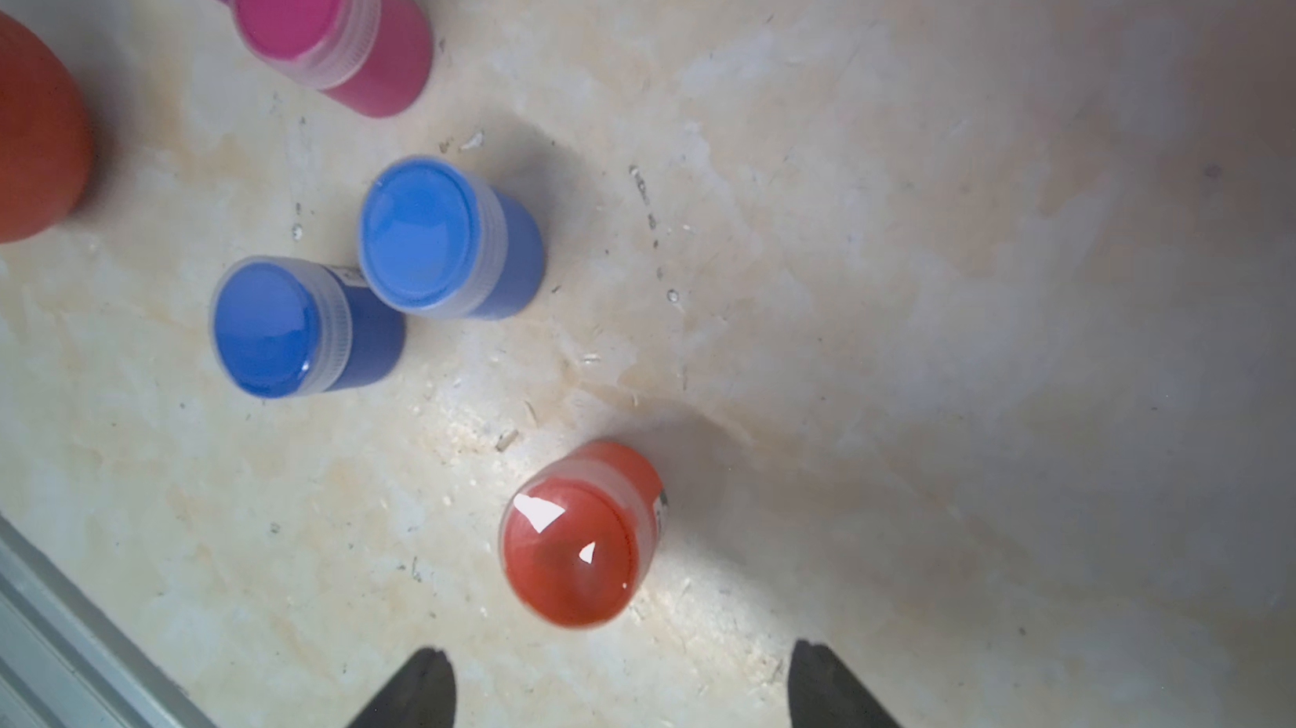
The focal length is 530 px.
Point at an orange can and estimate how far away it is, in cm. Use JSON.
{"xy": [583, 519], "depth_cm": 10.9}
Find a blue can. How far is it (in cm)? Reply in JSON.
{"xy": [448, 239], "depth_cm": 11.4}
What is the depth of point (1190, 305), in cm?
10.9
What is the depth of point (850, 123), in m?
0.123
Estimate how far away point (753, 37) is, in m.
0.127
